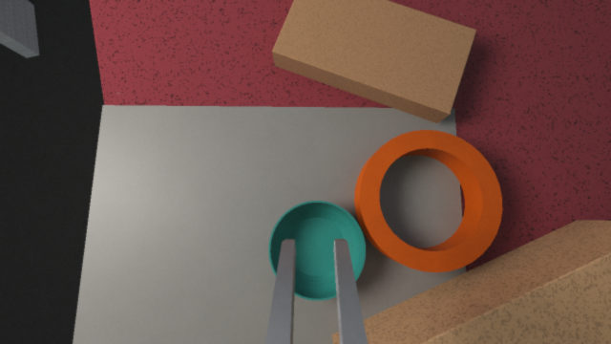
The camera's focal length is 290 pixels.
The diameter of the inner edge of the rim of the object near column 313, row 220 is 6.8 cm.
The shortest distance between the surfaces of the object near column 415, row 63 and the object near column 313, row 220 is 9.7 cm.
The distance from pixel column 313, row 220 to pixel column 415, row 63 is 14.9 cm.
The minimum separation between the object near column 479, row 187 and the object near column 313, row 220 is 0.4 cm.
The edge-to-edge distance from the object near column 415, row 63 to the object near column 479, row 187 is 1.6 cm.
